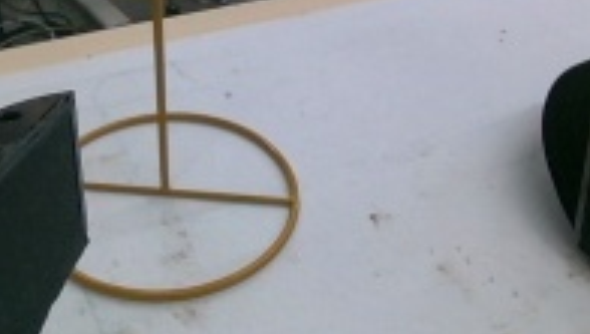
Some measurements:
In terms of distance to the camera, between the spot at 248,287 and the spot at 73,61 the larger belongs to the spot at 73,61.
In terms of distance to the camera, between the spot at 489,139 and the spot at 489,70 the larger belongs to the spot at 489,70.
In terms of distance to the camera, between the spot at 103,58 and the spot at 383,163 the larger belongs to the spot at 103,58.
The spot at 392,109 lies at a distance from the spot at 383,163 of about 6.5 centimeters.
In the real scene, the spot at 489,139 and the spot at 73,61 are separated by 32.3 centimeters, point to point.
